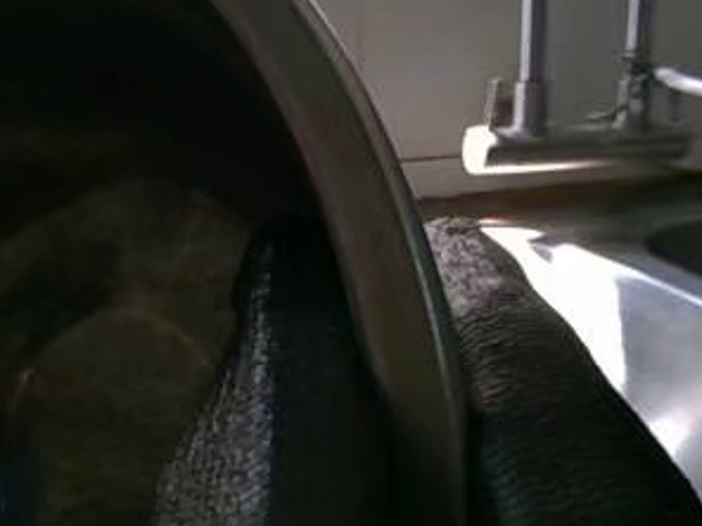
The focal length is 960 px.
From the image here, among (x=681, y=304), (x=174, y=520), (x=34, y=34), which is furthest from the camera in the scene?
(x=681, y=304)

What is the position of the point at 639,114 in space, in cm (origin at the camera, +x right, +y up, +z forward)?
(19.4, 10.1, 65.6)

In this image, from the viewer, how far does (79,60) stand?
5.21 inches

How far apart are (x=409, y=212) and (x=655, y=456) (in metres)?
0.023

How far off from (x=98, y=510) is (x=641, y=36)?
23.04 inches

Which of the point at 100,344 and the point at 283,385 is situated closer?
the point at 283,385

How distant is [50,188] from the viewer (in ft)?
0.485

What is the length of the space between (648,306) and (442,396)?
53.6 cm

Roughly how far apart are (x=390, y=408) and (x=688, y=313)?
519 mm

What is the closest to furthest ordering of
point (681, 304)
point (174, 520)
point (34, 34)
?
point (174, 520) < point (34, 34) < point (681, 304)

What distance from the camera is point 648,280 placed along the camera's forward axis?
578mm

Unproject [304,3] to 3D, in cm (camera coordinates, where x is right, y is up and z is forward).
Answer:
(-0.4, 2.1, 7.6)

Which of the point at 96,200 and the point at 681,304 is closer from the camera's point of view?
the point at 96,200

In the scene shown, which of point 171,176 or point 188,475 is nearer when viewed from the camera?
point 188,475

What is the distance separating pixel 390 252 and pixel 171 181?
0.077m

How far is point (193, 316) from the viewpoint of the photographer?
139mm

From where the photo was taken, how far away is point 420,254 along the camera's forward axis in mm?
69

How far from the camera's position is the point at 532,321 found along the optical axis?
0.243ft

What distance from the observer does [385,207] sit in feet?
0.227

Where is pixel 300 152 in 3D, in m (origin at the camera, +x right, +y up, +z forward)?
(-0.004, 0.008, 0.072)

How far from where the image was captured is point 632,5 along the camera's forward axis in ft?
2.121

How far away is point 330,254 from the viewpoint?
0.258 ft
